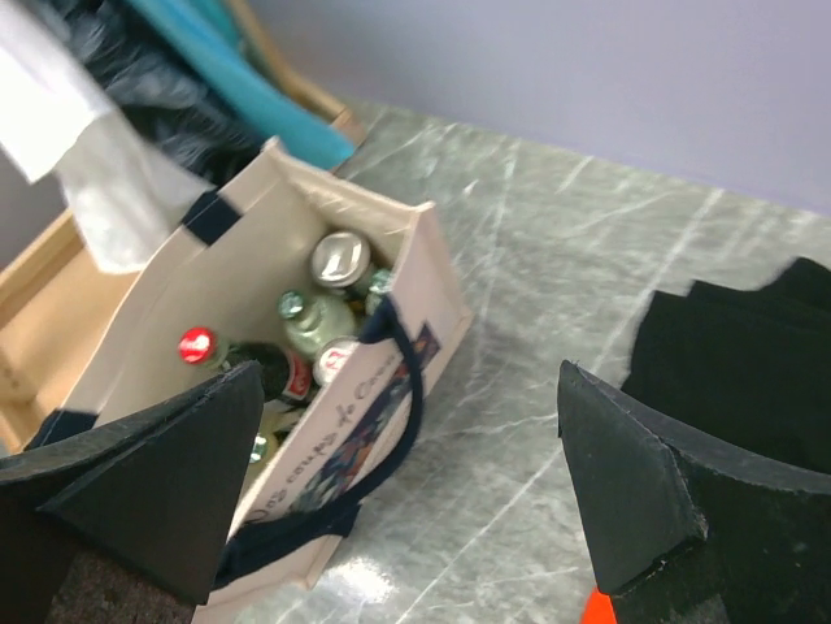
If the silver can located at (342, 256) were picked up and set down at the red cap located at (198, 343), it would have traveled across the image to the left.
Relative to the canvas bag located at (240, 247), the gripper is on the right.
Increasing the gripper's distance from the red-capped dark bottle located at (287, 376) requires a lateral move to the right.
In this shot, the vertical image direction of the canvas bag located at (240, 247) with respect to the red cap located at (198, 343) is up.
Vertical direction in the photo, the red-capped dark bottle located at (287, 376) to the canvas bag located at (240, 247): up.
